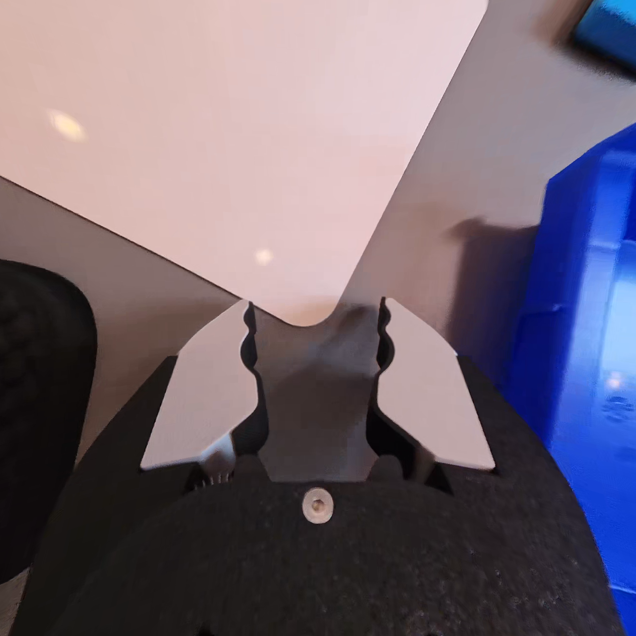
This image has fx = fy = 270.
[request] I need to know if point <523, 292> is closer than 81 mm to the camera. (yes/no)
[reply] No
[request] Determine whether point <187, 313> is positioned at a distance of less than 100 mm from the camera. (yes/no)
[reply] No
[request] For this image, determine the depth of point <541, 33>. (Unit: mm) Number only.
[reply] 154
